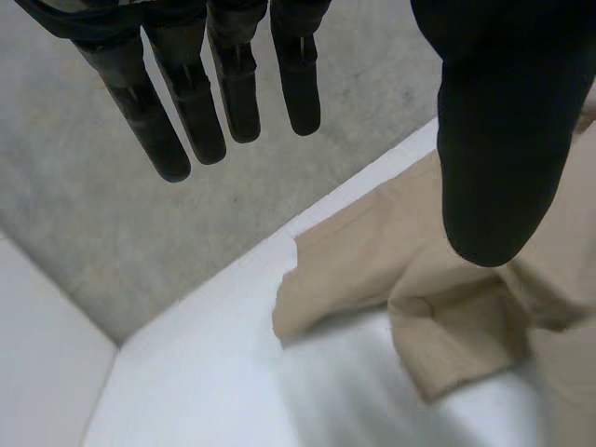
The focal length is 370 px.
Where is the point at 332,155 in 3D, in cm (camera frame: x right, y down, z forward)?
(7.0, -14.6, 75.6)

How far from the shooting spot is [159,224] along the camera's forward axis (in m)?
0.697

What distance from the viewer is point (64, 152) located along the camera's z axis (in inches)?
24.82

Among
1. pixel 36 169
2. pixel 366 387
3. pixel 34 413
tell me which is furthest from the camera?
pixel 36 169

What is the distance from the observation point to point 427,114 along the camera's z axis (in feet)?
2.589

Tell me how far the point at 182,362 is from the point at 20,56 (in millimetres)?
552

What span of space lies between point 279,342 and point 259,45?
541 mm

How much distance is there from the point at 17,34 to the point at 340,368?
69.9 centimetres

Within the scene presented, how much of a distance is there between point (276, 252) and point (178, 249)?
8.11 inches

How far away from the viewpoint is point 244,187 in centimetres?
72.3

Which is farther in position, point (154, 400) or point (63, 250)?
point (63, 250)

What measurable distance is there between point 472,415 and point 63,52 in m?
0.744

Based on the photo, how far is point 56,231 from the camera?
25.73 inches

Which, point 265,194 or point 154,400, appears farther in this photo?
point 265,194

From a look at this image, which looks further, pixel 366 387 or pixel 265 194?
pixel 265 194

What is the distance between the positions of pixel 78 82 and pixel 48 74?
0.044 metres

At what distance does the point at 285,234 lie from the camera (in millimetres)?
705

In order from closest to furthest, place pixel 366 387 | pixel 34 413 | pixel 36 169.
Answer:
pixel 366 387, pixel 34 413, pixel 36 169

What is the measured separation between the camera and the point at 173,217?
2.299ft

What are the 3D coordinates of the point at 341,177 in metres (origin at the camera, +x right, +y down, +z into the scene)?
(0.089, -0.103, 0.770)

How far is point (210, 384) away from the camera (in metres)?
0.415

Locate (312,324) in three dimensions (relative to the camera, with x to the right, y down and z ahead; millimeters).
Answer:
(14, 105, 390)

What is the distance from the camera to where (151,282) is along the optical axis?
716mm
